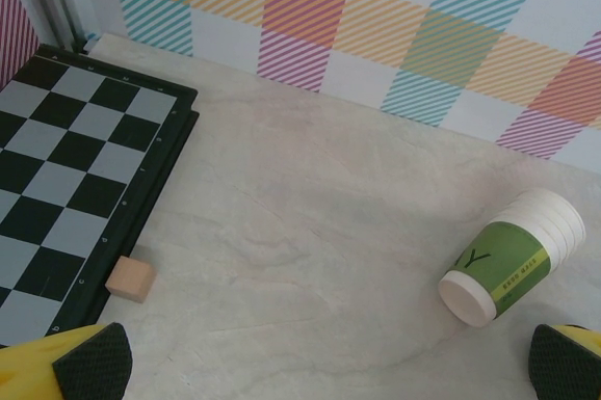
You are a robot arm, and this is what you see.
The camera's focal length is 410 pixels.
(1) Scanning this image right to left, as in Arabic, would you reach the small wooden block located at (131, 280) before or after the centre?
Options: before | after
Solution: after
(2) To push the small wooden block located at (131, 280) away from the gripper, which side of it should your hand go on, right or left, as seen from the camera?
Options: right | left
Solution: right
